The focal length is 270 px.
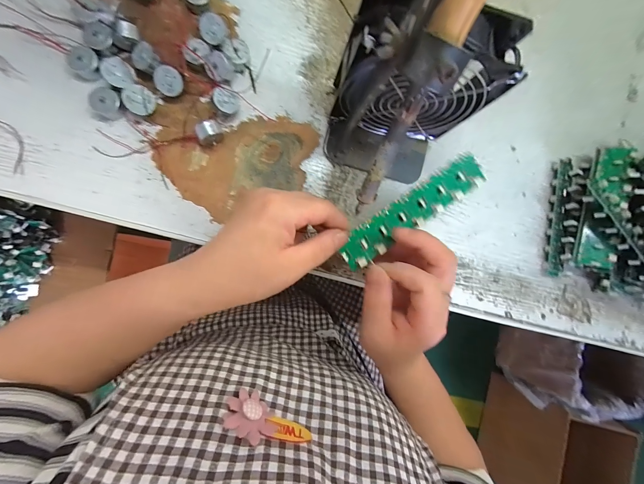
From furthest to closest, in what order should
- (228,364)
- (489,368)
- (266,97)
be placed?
(489,368) → (266,97) → (228,364)

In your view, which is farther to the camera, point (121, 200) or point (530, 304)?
point (530, 304)

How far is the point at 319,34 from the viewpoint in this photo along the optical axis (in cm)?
28.5

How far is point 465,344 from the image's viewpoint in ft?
3.430

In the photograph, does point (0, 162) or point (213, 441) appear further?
point (0, 162)

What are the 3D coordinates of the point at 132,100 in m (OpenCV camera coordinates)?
(-0.167, -0.125, 0.241)

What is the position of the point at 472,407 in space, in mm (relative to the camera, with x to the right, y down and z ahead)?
(584, 642, 1060)

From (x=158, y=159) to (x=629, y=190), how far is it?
493 millimetres

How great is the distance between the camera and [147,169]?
25.7 cm

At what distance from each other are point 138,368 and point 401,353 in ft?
0.691

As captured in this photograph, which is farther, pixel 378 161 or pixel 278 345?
pixel 278 345

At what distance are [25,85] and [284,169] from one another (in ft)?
0.775

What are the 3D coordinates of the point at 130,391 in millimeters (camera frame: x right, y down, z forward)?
(-130, 102, 186)

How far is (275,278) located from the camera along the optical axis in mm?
180

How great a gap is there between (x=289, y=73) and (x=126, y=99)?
152 millimetres

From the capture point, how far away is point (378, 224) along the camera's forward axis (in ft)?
0.750

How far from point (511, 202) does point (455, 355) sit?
0.957 metres

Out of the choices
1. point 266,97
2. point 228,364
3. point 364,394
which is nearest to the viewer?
point 228,364

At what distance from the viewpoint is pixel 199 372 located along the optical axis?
0.679 ft

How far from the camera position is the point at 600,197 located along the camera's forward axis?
292 mm

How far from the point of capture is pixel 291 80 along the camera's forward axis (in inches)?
11.01

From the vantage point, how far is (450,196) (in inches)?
8.99

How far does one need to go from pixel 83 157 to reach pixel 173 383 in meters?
0.217
